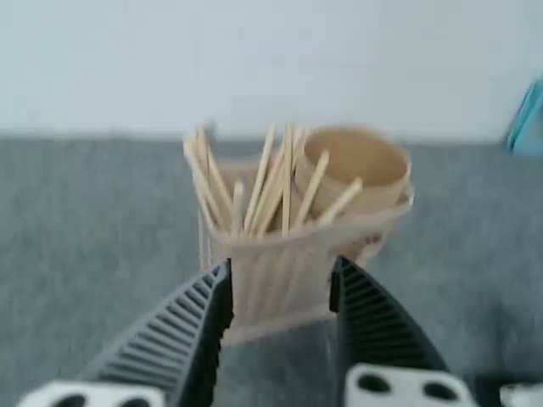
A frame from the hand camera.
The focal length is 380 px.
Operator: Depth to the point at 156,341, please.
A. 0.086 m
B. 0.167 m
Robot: A.
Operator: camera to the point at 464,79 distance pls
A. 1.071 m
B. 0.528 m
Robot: B.
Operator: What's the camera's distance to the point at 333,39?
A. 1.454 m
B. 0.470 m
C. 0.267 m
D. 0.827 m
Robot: B.
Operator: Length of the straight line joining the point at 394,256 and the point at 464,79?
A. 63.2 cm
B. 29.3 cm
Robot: B.
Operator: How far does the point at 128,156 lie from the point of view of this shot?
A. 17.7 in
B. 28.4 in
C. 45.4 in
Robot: A.
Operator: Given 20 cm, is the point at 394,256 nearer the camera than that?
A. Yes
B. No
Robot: B.
